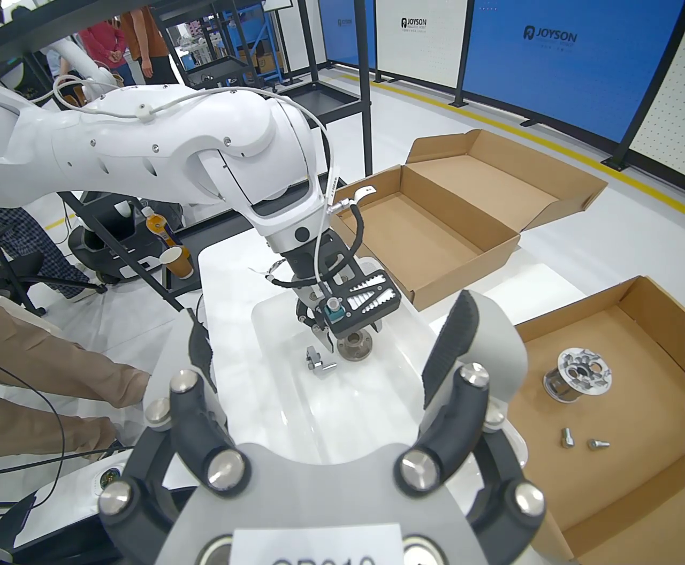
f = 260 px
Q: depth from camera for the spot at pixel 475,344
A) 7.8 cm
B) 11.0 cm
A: A)
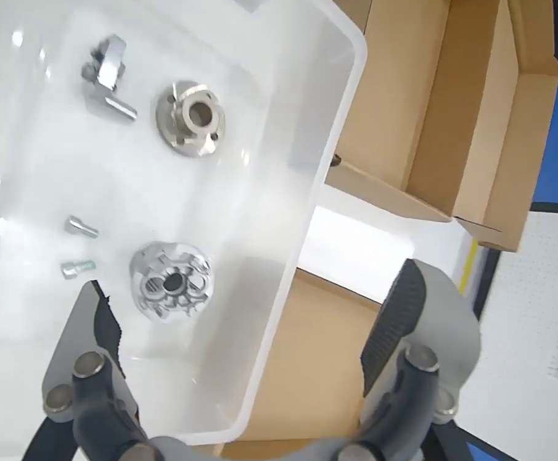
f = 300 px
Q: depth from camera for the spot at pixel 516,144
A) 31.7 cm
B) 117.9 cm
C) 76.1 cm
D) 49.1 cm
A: D)
